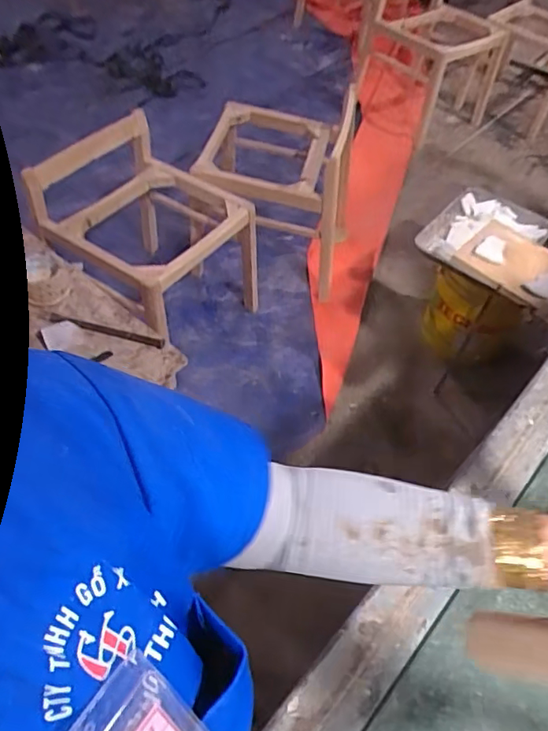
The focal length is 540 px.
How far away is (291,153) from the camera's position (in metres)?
2.197

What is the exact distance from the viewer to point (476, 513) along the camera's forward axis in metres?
0.381

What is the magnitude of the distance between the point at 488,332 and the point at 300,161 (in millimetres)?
1145

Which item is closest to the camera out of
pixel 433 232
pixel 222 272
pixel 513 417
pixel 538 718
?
pixel 538 718

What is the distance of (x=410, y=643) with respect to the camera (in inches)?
26.11

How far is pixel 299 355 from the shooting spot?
189.0 centimetres

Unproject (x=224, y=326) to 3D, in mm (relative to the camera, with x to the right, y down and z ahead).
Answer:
(-182, -144, 2002)

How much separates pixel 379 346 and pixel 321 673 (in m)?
1.371

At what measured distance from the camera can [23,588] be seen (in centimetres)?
20.1

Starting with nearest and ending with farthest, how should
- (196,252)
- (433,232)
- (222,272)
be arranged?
1. (196,252)
2. (433,232)
3. (222,272)

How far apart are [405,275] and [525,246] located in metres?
0.811

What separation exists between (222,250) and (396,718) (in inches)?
71.71

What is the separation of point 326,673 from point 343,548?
13.50 inches

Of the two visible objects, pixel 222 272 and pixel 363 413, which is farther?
pixel 222 272

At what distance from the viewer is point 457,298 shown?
172.2 centimetres

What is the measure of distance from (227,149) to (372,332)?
39.87 inches

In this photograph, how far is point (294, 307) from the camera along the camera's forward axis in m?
2.038

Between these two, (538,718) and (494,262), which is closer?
(538,718)

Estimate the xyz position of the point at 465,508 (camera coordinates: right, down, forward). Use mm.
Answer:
(136, 102, 384)

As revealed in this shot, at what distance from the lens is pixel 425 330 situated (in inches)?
74.58

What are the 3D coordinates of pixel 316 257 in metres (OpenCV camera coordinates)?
(0.165, -0.417, 2.082)

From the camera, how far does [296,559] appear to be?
40.7 cm
